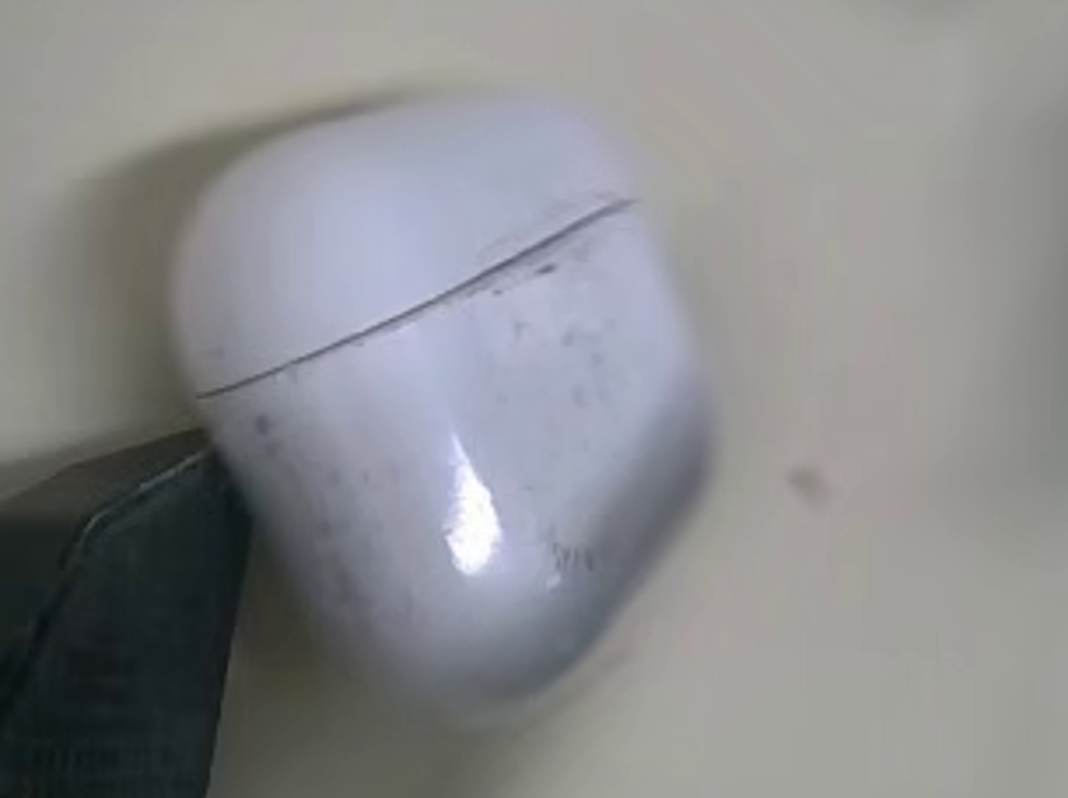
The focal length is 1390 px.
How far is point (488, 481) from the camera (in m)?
0.091
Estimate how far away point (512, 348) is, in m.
0.095
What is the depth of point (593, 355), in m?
0.102
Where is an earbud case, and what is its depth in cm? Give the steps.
Pixel: (439, 386)
Endpoints: (330, 123), (592, 646)
Size in pixels = √((592 − 330)² + (646 − 123)²) = 585 px
Actual size ≈ 4.1 cm
Distance from the camera = focal length × actual size ÷ size in pixels = 1390 × 4.1 ÷ 585 = 9.7 cm
